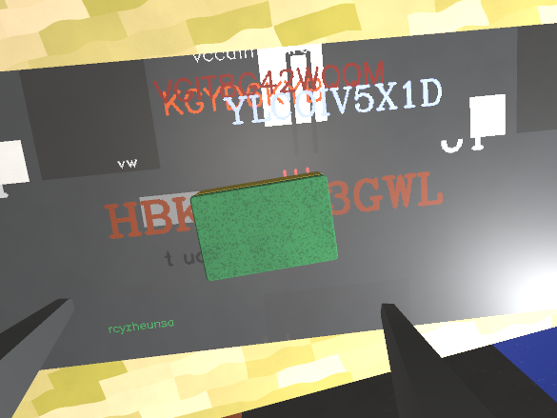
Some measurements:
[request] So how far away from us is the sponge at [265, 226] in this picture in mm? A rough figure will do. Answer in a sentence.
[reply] The sponge at [265, 226] is at a depth of 269 millimeters.
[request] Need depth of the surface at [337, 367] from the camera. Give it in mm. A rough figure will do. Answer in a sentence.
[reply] The distance between the lens and the surface at [337, 367] is 330 millimeters.
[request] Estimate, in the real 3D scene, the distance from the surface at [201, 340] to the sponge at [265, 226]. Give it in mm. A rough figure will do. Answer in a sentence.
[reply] The real-world distance between the surface at [201, 340] and the sponge at [265, 226] is approximately 126 millimeters.
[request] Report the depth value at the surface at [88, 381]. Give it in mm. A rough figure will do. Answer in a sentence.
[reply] The scene depth at the surface at [88, 381] is 327 millimeters.
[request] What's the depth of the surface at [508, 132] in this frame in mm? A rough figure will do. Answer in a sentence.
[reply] The surface at [508, 132] appears at a camera distance of 299 millimeters.
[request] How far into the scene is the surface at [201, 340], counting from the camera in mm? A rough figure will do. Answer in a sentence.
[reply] The estimated depth of the surface at [201, 340] from the camera is 323 millimeters.
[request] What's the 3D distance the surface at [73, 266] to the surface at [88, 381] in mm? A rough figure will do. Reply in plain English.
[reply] Straight-line distance, the surface at [73, 266] to the surface at [88, 381]: 102 millimeters.
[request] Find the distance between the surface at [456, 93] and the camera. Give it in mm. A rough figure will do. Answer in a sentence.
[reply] Relative to the camera, the surface at [456, 93] sits at a depth of 293 millimeters.
